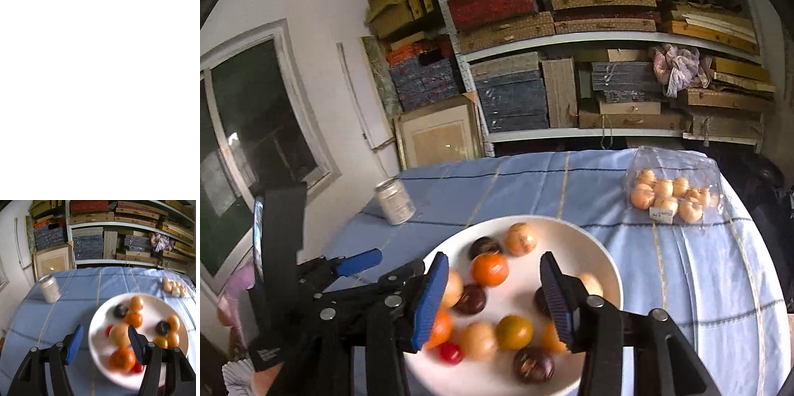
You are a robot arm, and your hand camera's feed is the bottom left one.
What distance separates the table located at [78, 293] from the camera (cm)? Estimated at 33.9 cm.
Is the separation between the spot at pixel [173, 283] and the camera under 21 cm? no
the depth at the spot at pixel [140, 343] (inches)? It's 2.8 in away.
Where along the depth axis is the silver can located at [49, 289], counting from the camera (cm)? Approximately 27.4 cm.
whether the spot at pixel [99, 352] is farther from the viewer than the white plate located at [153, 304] no
